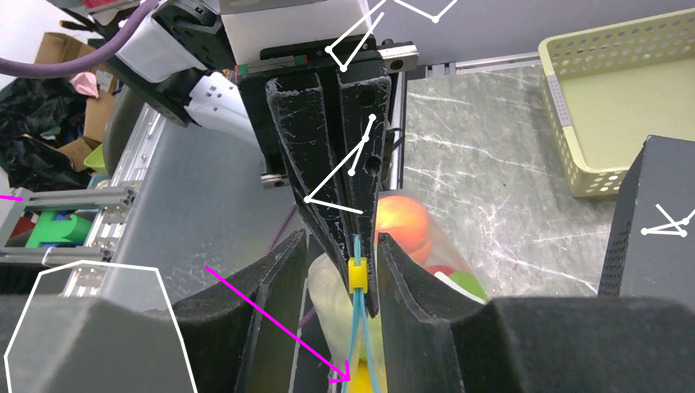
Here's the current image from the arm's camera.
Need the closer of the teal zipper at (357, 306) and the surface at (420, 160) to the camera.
teal zipper at (357, 306)

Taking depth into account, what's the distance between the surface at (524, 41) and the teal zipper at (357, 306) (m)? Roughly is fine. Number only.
0.60

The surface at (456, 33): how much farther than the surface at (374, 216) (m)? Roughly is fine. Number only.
0.43

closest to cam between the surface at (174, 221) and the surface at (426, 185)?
surface at (426, 185)

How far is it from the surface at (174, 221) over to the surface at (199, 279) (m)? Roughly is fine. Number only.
0.13

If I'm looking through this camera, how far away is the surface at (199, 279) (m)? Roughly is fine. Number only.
0.55

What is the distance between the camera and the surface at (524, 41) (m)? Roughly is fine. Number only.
0.60

